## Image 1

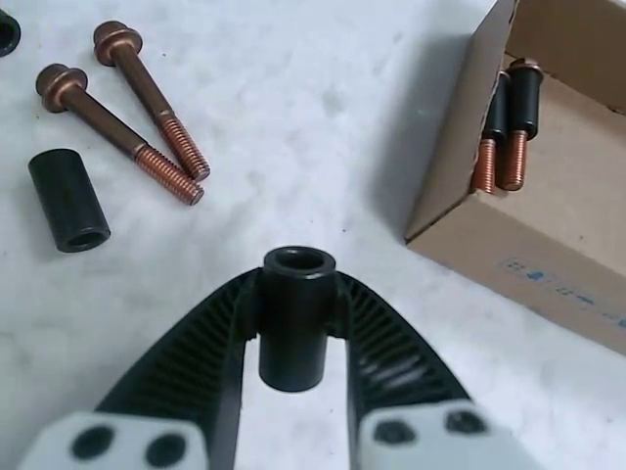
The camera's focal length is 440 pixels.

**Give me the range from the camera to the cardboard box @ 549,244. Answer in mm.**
About 137 mm.

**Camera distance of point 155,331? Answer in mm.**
About 150 mm.

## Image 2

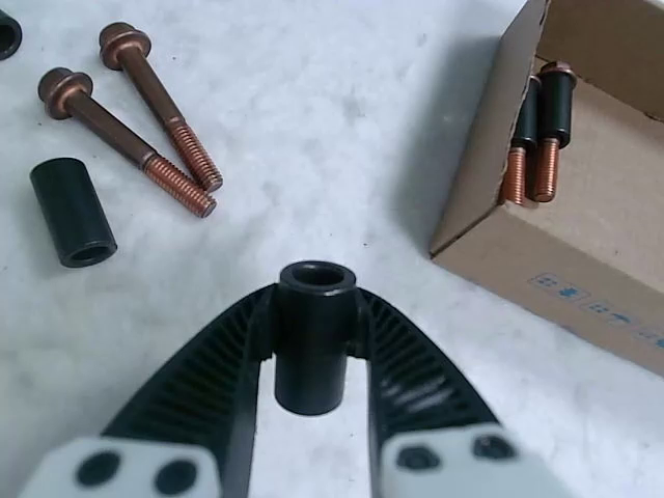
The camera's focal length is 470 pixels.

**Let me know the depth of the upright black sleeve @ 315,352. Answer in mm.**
About 116 mm.

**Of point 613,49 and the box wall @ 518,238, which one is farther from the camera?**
Point 613,49.

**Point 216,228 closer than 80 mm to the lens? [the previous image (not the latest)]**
No.

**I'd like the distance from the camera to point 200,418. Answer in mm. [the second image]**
About 86 mm.

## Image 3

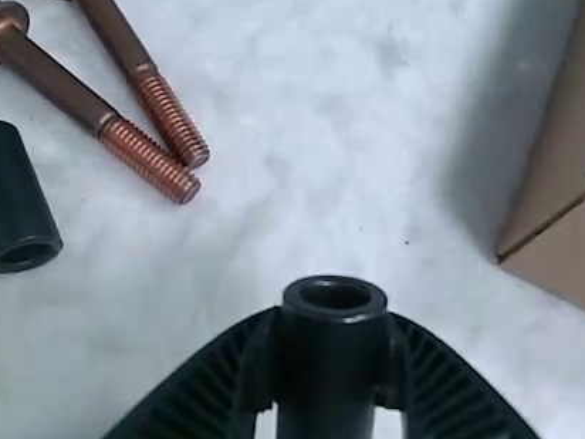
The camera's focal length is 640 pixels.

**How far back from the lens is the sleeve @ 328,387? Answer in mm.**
About 113 mm.

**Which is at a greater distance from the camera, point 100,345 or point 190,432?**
Point 100,345.

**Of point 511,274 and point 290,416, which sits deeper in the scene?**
Point 511,274.

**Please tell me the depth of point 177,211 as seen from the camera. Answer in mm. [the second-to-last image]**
About 172 mm.

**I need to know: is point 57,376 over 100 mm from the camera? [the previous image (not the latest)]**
Yes.

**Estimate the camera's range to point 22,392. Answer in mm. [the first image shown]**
About 135 mm.

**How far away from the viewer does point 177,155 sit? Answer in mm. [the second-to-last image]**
About 179 mm.

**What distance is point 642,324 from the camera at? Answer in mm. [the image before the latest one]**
About 152 mm.

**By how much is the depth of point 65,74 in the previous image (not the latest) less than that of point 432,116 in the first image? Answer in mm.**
45 mm.

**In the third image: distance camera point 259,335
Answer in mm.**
About 117 mm.

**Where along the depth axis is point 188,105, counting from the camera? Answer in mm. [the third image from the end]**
About 191 mm.

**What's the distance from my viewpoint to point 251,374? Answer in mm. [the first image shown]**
About 149 mm.

